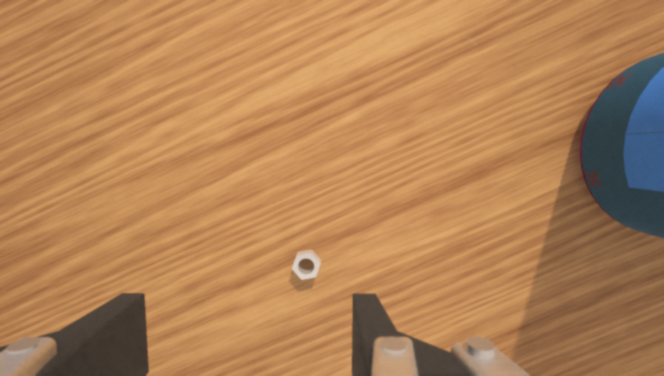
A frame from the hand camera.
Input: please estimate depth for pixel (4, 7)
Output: ~13.0 cm.
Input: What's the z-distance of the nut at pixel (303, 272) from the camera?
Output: ~13.6 cm.
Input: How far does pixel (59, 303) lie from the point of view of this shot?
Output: ~14.3 cm.
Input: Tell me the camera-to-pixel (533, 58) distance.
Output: ~12.9 cm.
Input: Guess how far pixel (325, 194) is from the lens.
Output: ~13.6 cm.
